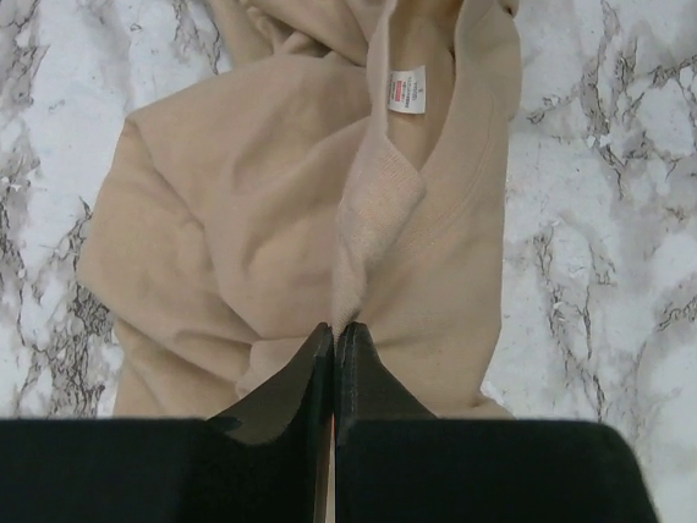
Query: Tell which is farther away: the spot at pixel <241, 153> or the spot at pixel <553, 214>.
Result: The spot at pixel <553, 214>, it's more distant.
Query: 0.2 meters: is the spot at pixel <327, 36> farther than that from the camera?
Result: yes
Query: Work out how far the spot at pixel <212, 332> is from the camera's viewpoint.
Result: The spot at pixel <212, 332> sits about 0.269 meters away.
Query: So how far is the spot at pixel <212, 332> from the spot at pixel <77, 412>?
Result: It comes to 0.109 meters.
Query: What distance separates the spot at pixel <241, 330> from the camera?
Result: Depth: 0.270 meters.
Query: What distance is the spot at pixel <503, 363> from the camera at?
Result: The spot at pixel <503, 363> sits about 0.299 meters away.
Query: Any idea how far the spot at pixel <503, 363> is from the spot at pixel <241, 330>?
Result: I get 0.163 meters.
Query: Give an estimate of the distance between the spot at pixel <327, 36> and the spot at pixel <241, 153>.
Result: Approximately 0.103 meters.
